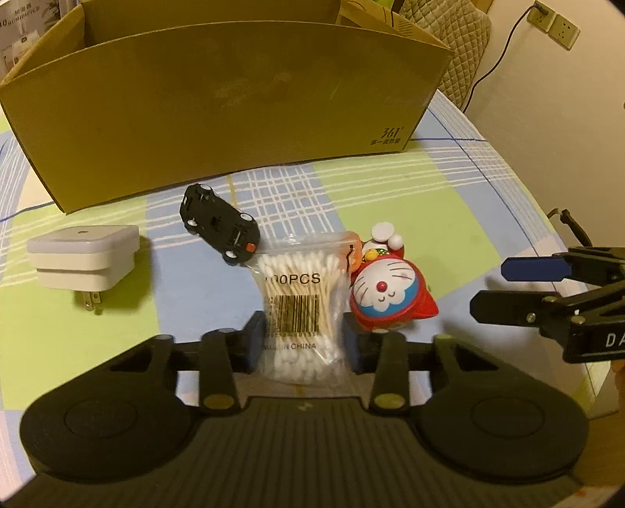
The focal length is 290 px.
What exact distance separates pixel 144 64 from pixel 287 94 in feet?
0.316

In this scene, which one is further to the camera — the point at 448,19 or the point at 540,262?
the point at 448,19

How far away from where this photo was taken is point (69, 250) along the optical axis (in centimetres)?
11.2

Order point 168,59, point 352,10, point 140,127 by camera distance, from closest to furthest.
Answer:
point 168,59, point 140,127, point 352,10

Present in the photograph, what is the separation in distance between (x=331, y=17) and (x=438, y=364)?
0.408m

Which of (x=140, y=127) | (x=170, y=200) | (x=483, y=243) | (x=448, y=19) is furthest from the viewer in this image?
(x=448, y=19)

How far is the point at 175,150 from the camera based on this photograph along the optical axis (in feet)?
0.597

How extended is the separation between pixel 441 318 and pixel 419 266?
0.148 feet

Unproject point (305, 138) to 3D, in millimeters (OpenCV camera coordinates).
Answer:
(0, -88, 223)

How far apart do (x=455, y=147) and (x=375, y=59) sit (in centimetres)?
21.2

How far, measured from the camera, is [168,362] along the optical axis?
0.076m

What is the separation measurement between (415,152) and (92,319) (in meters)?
0.336

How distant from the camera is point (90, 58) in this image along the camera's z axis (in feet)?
0.314

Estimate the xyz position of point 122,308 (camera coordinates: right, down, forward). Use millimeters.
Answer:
(-117, 38, 157)

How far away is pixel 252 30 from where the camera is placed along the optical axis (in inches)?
4.93

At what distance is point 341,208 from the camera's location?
23.2 cm

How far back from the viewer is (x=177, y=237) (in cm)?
19.1

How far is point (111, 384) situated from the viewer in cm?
5.6

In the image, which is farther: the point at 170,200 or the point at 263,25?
the point at 170,200

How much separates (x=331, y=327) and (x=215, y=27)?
0.557ft

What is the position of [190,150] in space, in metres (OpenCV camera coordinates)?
(-0.082, -0.069, 0.188)

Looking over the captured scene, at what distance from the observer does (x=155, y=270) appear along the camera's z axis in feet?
0.577

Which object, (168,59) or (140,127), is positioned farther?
(140,127)
